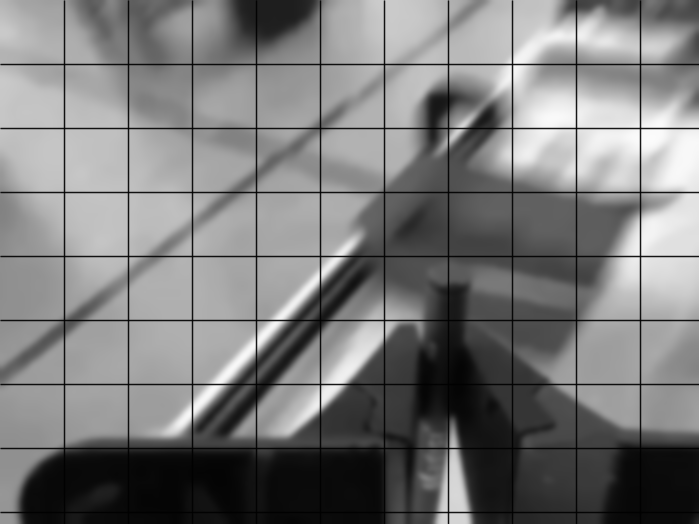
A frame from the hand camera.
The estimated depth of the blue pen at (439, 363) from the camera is 9 cm.
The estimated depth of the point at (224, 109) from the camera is 260 cm.
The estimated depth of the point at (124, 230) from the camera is 202 cm.
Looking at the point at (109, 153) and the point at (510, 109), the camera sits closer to the point at (510, 109).
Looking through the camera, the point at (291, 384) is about 36 cm away.
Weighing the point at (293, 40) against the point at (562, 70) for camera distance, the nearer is the point at (562, 70).
